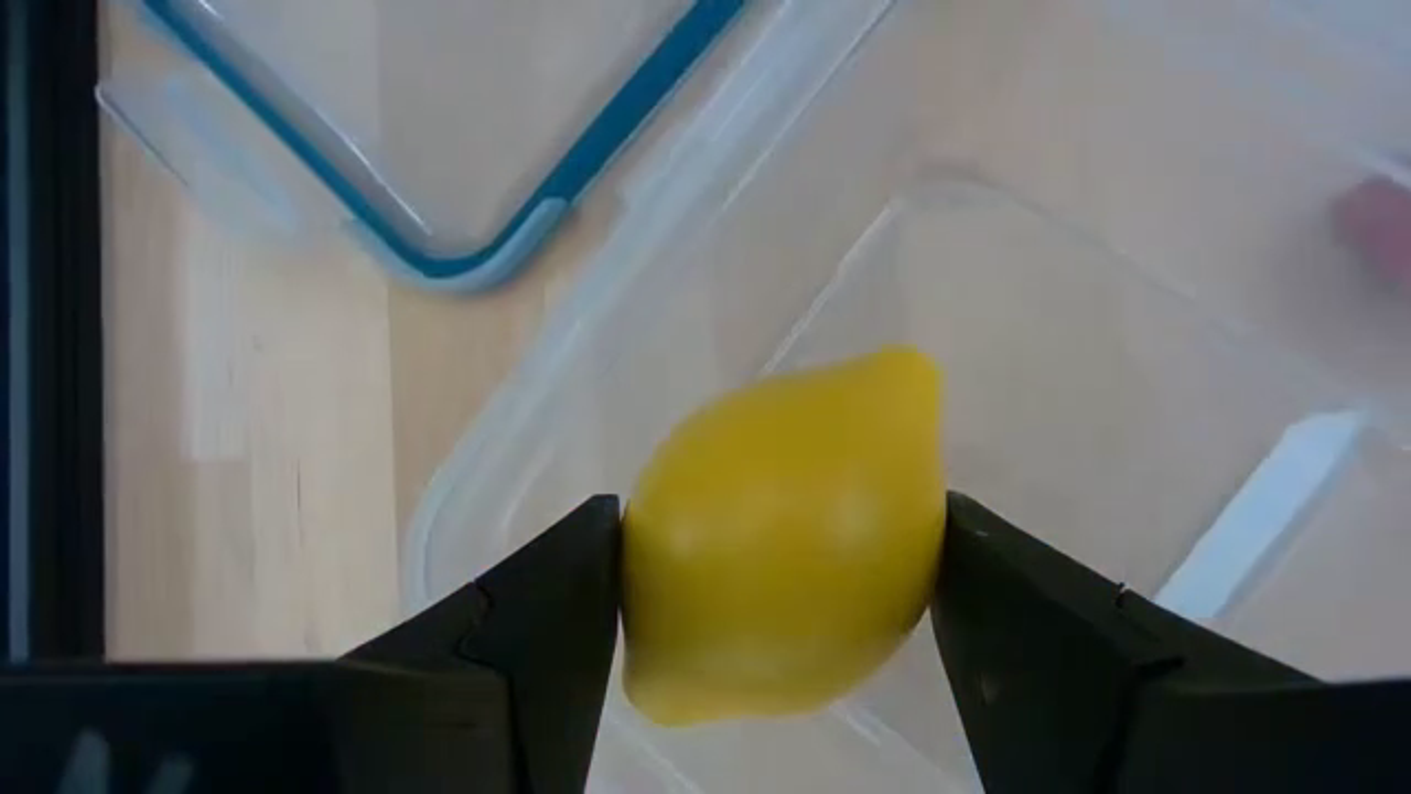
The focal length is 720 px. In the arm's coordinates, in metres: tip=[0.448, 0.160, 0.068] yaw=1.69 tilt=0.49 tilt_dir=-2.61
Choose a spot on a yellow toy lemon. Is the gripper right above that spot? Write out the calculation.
Yellow toy lemon: at (785, 510)
Spot straight below the gripper: (778, 529)
Gap right in the image ≈ 0.003 m
Gap up in the image ≈ 0.004 m
Image right, in the arm's axes = (cos(yaw), sin(yaw)) = (cos(1.69), sin(1.69)) = (-0.119, 0.993)
Image up, in the arm's axes = (-sin(yaw), cos(yaw)) = (-0.993, -0.119)
Move = gap right × image right + gap up × image up = 0.003 × (-0.119, 0.993) + 0.004 × (-0.993, -0.119) = (-0.004, 0.003) m
Goal = tip + move = (0.448, 0.160) + (-0.004, 0.003) = (0.444, 0.163) m
Distance to move = √((-0.004)² + 0.003²) = 0.005 m
Lined up (within 0.02 m)? 0.005 < 0.02, so yes
